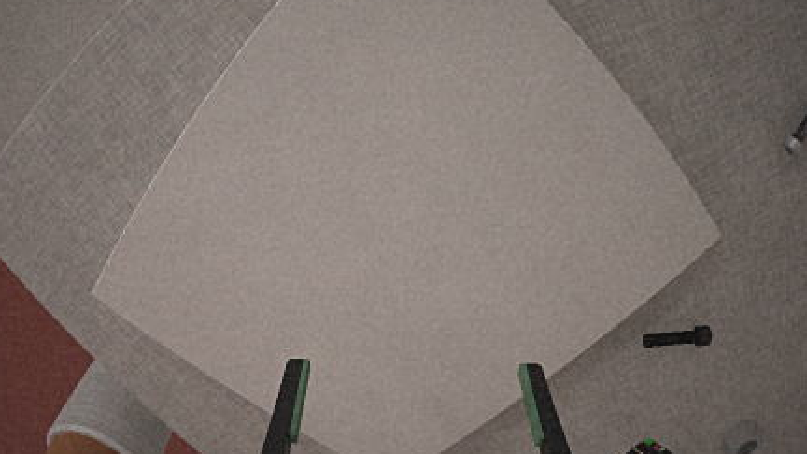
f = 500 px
> Which side of the fingers is the bolt at x=693, y=335 on, and how far over?
[A] right by 17.1 cm
[B] left by 17.1 cm
A
> What advance is still needed to bring the fingertips level with the box at x=404, y=195?
[A] 6.2 cm
[B] 12.5 cm
A
> How far does the hand need to go straight ahead to be even with the bolt at x=802, y=129?
[A] 3.0 cm
[B] 5.1 cm
[C] 14.4 cm
[D] 8.6 cm
D
